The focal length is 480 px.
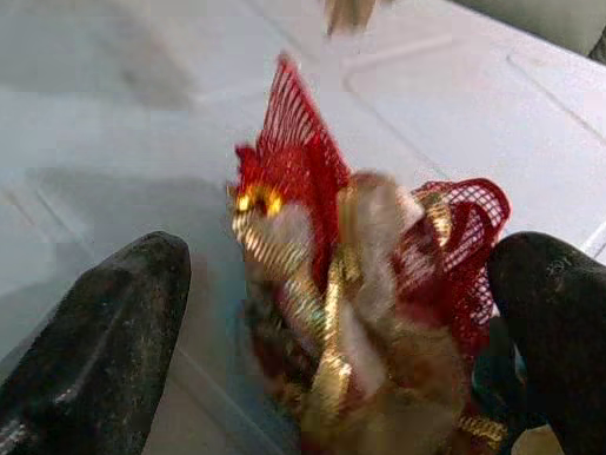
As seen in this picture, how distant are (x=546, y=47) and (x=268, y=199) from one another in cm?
28.8

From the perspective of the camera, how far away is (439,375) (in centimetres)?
8.6

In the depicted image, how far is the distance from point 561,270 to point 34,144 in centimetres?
12.7

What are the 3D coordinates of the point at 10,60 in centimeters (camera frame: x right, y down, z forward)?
(-8.9, -5.1, 14.1)

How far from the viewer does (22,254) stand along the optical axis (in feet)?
0.344

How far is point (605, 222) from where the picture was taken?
21.3cm

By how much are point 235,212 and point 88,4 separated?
0.129 metres

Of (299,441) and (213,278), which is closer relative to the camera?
(299,441)

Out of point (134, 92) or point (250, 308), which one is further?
point (134, 92)

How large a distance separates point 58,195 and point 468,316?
0.101 m

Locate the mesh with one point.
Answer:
[331,295]

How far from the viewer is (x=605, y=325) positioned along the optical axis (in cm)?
6.9

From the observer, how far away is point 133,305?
71 mm

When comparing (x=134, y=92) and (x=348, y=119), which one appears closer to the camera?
(x=134, y=92)

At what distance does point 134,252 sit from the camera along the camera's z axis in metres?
0.082

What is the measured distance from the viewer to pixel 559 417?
78 millimetres

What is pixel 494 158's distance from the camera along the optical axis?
0.683 feet

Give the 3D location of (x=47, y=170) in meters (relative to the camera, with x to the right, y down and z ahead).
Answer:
(-0.066, -0.015, 0.120)
